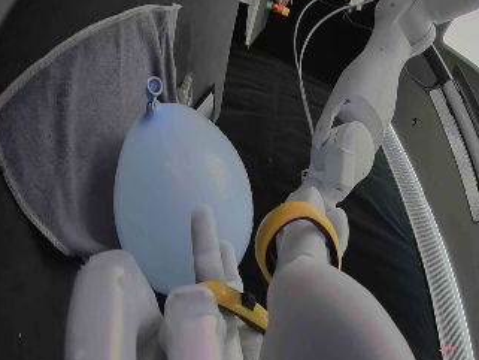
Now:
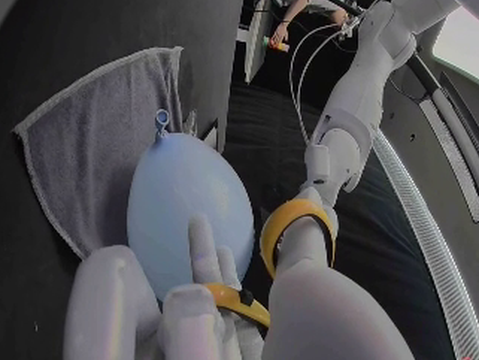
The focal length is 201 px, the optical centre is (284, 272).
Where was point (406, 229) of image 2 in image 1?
[401, 212]
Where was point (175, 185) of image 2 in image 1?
[167, 165]
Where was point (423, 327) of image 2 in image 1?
[410, 313]
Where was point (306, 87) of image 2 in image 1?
[309, 56]
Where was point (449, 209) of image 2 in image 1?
[446, 200]
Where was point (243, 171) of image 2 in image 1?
[239, 138]
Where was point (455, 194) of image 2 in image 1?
[453, 186]
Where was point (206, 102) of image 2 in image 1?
[204, 66]
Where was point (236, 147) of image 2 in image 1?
[232, 112]
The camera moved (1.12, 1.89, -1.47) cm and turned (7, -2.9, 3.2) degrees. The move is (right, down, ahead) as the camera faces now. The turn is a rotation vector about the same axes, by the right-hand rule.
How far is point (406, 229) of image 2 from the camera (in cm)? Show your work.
Match in image 1: (401, 212)
Lens distortion: too large to triangulate
Estimated depth ~ 161.3 cm
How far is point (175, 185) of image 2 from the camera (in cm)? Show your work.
Match in image 1: (167, 165)
Lens distortion: too large to triangulate
Estimated depth ~ 17.4 cm
